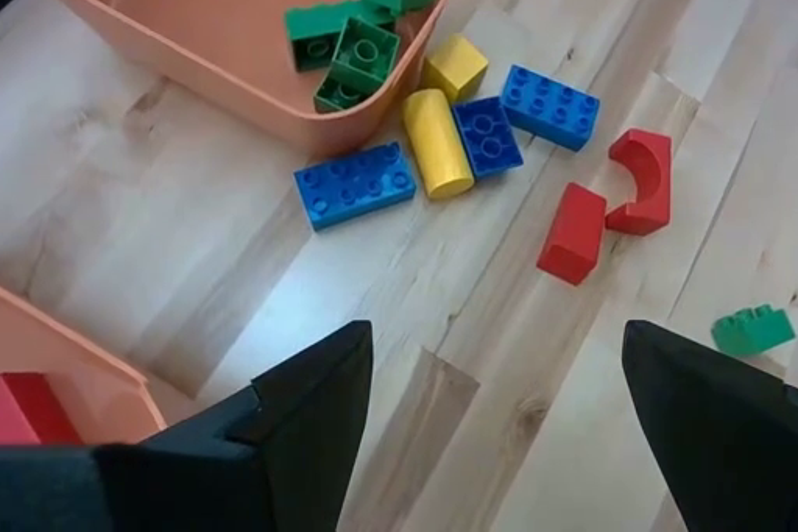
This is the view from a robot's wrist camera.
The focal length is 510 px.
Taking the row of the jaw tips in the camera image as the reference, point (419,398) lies below it.
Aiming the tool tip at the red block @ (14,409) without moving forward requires 20.8 centimeters to the left and 8.7 centimeters down.
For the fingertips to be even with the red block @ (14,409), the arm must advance 9.1 centimeters.
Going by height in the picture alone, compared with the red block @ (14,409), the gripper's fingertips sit higher.
